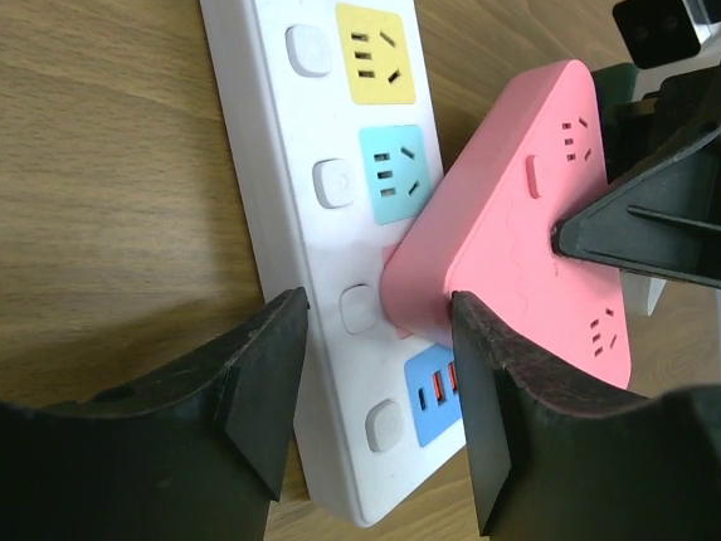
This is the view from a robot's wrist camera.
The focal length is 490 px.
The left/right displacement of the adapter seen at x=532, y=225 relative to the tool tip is 6cm to the right.
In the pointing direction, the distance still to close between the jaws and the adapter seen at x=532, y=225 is 4cm.
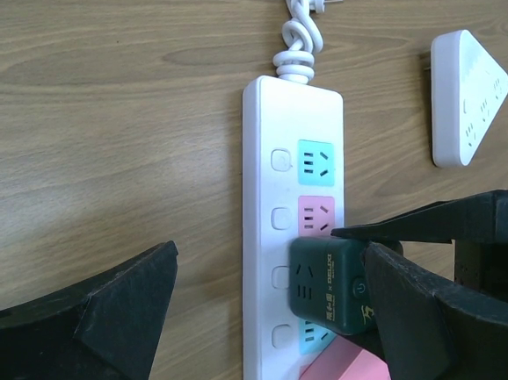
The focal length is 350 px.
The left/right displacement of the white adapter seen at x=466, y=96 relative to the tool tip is 19cm to the right.
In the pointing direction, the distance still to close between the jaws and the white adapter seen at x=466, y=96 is 23cm.
